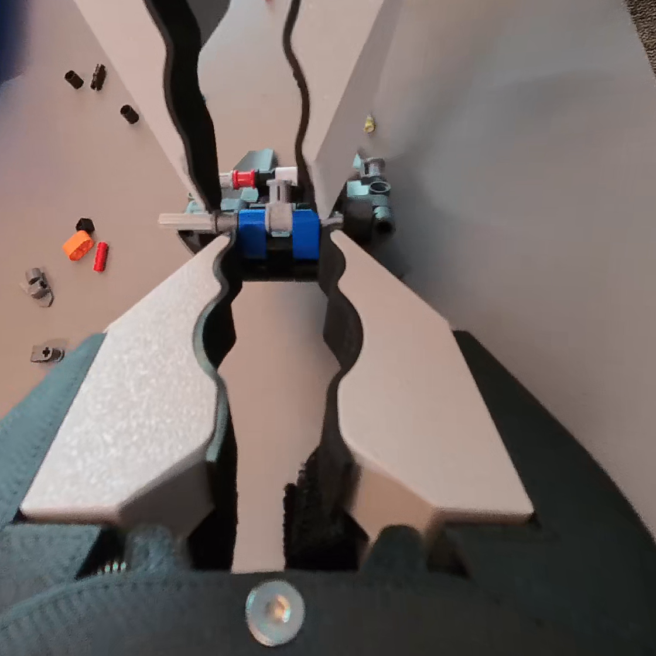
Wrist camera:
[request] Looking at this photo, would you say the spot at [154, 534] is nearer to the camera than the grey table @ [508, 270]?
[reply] yes
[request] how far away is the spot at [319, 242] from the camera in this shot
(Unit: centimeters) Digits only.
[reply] 13.7
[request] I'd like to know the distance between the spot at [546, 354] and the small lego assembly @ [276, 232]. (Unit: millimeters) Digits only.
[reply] 112
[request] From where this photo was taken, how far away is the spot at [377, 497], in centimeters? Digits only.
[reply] 7.1
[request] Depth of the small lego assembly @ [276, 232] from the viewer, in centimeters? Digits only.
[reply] 13.8
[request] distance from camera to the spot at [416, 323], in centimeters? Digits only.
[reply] 9.8
